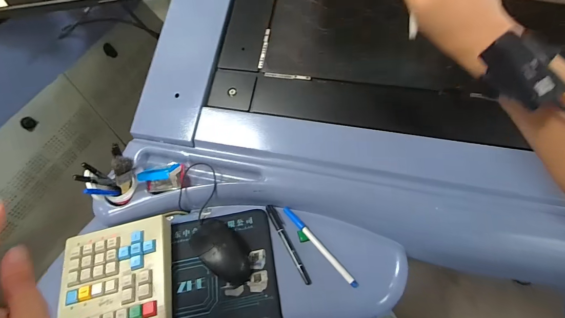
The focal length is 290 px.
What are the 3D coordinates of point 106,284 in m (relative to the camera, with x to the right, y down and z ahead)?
(-0.260, 0.185, 0.432)

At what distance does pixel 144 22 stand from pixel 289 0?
458mm

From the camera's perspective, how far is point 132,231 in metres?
0.46

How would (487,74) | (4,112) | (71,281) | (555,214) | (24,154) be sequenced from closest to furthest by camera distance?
1. (487,74)
2. (555,214)
3. (71,281)
4. (4,112)
5. (24,154)

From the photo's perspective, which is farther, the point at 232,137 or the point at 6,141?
the point at 6,141

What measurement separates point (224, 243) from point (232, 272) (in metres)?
0.04

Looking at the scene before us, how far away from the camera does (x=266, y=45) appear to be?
1.713ft

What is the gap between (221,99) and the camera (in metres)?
0.52

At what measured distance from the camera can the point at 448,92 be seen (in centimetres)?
44.7

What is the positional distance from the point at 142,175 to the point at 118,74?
67.7cm

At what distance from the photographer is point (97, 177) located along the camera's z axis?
0.47 meters

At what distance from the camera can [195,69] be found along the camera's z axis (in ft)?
1.75

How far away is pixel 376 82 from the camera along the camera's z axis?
1.579ft

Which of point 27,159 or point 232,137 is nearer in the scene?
point 232,137

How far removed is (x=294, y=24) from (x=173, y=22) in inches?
9.25

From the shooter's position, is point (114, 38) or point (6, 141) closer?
point (6, 141)

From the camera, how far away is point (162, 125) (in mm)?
521

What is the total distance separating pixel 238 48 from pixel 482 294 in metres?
1.15

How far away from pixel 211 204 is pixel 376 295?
0.30m

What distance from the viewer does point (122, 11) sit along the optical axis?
735 millimetres

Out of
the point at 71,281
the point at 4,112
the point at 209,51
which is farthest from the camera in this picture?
the point at 4,112

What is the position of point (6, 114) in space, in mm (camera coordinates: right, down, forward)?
(-648, -104, 687)

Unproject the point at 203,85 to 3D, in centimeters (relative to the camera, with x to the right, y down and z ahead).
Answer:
(-14.1, -13.1, 52.5)
